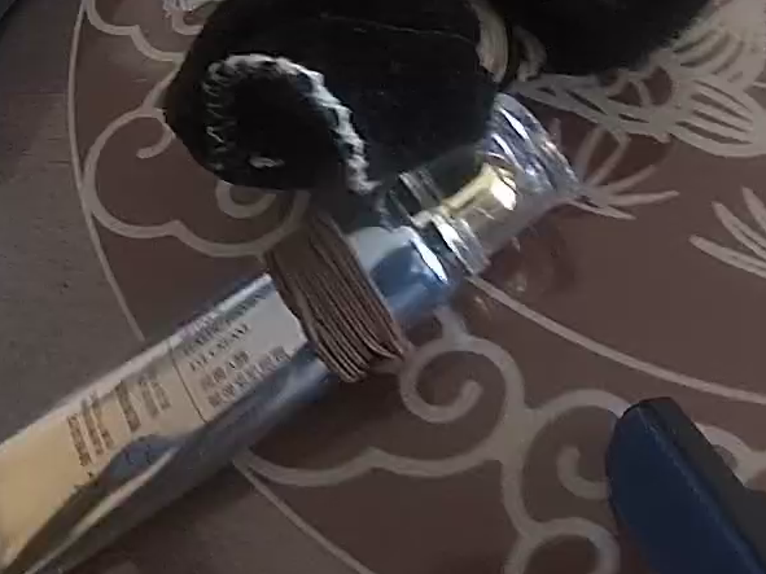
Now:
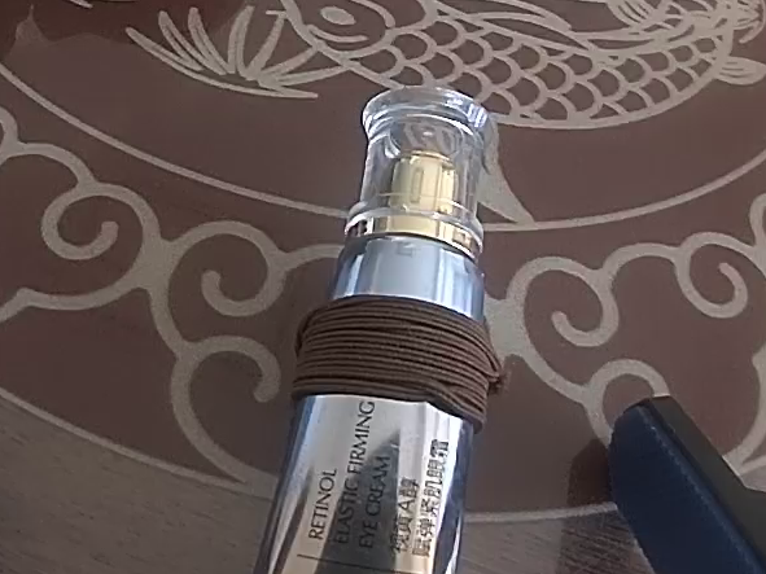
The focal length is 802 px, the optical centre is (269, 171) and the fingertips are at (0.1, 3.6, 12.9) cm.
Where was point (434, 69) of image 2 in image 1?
out of view
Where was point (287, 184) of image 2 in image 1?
out of view
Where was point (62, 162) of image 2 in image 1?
[716, 442]
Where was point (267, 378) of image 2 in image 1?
out of view
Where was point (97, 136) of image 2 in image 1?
[740, 397]
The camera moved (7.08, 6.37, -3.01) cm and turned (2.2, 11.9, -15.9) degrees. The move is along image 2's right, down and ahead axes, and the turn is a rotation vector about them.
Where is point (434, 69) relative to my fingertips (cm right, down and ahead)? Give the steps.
In image 1: out of view, so can't triangulate
Depth ≈ 16.1 cm
Right of the camera = (x − centre x) × depth ÷ focal length = (434 − 269) × 16.1 ÷ 802 = 3.3 cm
Down from the camera = (y − centre y) × depth ÷ focal length = (69 − 171) × 16.1 ÷ 802 = -2.0 cm
Offset = (right, down, depth) − fingertips = (3.3, -2.0, 16.1) − (0.1, 3.6, 12.9) = (3.2, -5.6, 3.2) cm
Between the fingers? no
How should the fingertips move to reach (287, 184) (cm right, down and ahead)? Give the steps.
In image 1: out of view, so can't triangulate
Depth ≈ 14.4 cm
Right of the camera = (x − centre x) × depth ÷ focal length = (287 − 269) × 14.4 ÷ 802 = 0.3 cm
Down from the camera = (y − centre y) × depth ÷ focal length = (184 − 171) × 14.4 ÷ 802 = 0.2 cm
Offset = (right, down, depth) − fingertips = (0.3, 0.2, 14.4) − (0.1, 3.6, 12.9) = (0.2, -3.4, 1.5) cm
Between the fingers? no
